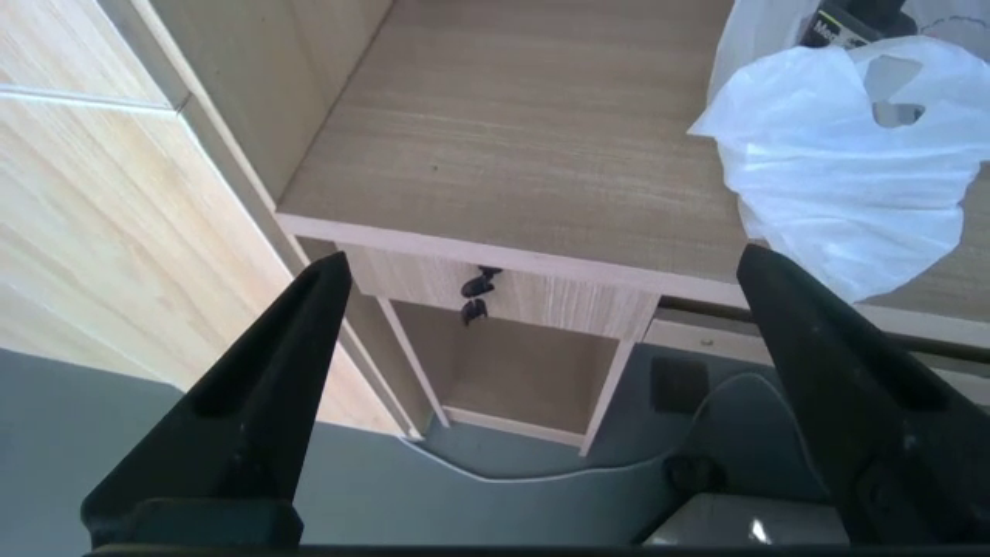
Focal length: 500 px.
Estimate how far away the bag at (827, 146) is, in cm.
31.2
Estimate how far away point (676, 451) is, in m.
1.012
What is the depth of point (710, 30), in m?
0.530
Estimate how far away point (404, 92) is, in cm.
49.1
